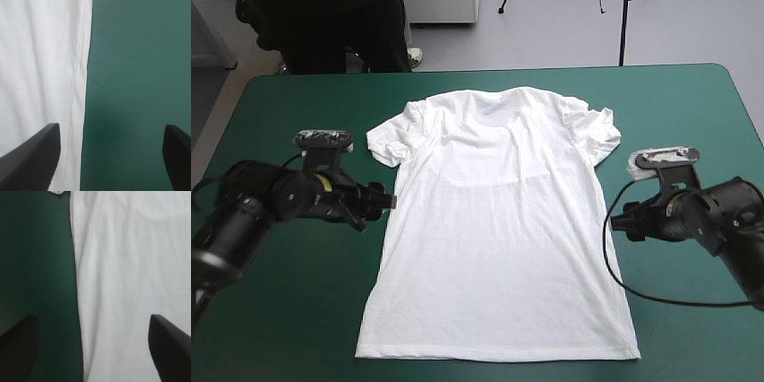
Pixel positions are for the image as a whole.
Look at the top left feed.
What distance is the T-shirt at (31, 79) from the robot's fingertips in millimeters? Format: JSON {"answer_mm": 177}
